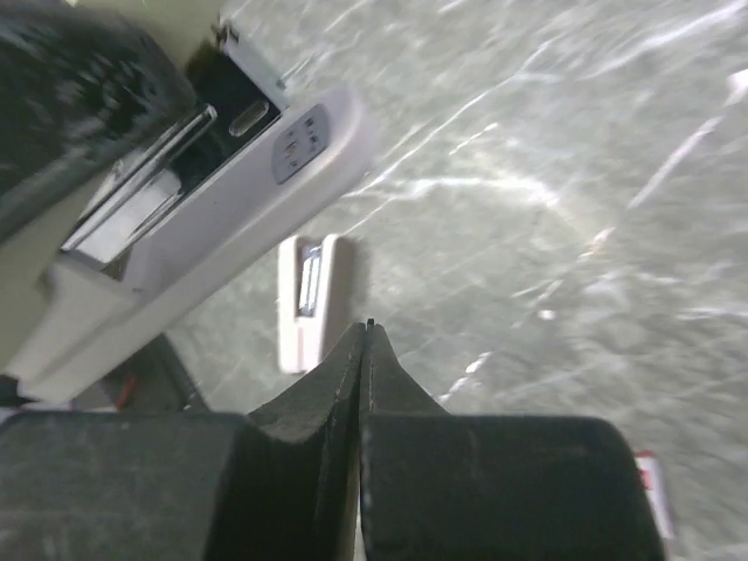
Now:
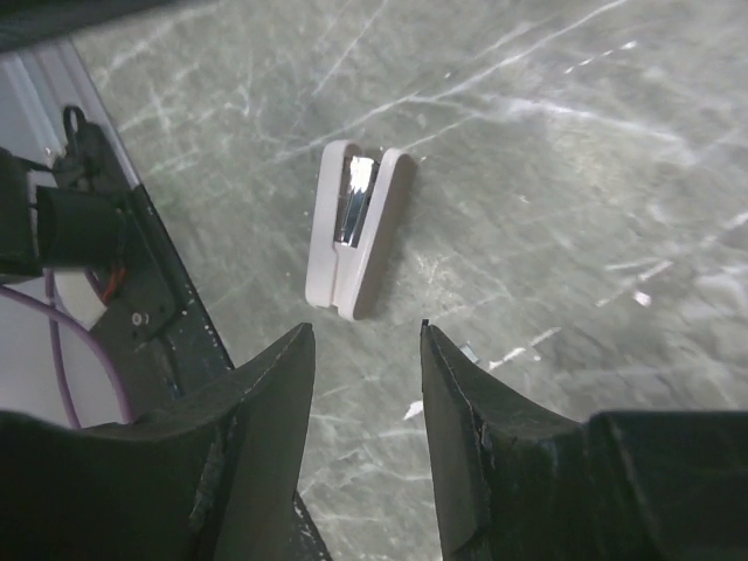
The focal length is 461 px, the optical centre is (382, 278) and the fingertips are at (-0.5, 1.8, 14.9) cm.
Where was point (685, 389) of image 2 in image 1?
[598, 384]
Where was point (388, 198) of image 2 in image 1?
[331, 272]
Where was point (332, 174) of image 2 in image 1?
[288, 262]
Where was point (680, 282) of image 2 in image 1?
[571, 294]
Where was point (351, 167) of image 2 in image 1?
[303, 255]
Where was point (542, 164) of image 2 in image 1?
[448, 224]
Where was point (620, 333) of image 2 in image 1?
[536, 348]
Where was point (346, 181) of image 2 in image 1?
[300, 266]
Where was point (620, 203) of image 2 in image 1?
[511, 243]
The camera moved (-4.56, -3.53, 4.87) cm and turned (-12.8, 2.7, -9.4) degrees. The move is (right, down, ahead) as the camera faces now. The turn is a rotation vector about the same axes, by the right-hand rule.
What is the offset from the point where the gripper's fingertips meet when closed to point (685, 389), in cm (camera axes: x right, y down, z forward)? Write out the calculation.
In image 1: (598, 384)
Lens distortion: small
Corrected for the turn = (598, 384) rotated by (12.8, -2.7, 9.4) degrees = (555, 309)
Shift in x = 555 − 685 = -130 px
Pixels from centre = 555 − 382 = 173 px
Depth = (focal length × move right − pixels from centre × move ahead) ÷ shift = (461 × (-4.56) − 173 × 4.87) ÷ (-130) = (-2102.16 − 842.51) ÷ (-130) = -2944.67 ÷ (-130) = 22.7 cm
Right of the camera ≈ 15.2 cm
Down from the camera ≈ 5.5 cm
From the fingertips = (right, down, depth) − fingertips = (15.2, 5.5, 22.7) − (-0.5, 1.8, 14.9) = (15.7, 3.7, 7.8) cm
Between the fingers? no
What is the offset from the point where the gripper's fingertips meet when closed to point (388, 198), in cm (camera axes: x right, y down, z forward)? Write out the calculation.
In image 1: (331, 272)
Lens distortion: small
Corrected for the turn = (331, 272) rotated by (12.8, -2.7, 9.4) degrees = (317, 156)
Shift in x = 317 − 388 = -71 px
Pixels from centre = 317 − 382 = -65 px
Depth = (focal length × move right − pixels from centre × move ahead) ÷ shift = (461 × (-4.56) − (-65) × 4.87) ÷ (-71) = (-2102.16 − (-316.55)) ÷ (-71) = -1785.61 ÷ (-71) = 25.1 cm
Right of the camera = (x − centre x) × depth ÷ focal length = (388 − 382) × 25.1 ÷ 461 = 0.3 cm
Down from the camera = (y − centre y) × depth ÷ focal length = (198 − 278) × 25.1 ÷ 461 = -4.4 cm
From the fingertips = (right, down, depth) − fingertips = (0.3, -4.4, 25.1) − (-0.5, 1.8, 14.9) = (0.8, -6.2, 10.2) cm
Between the fingers? no
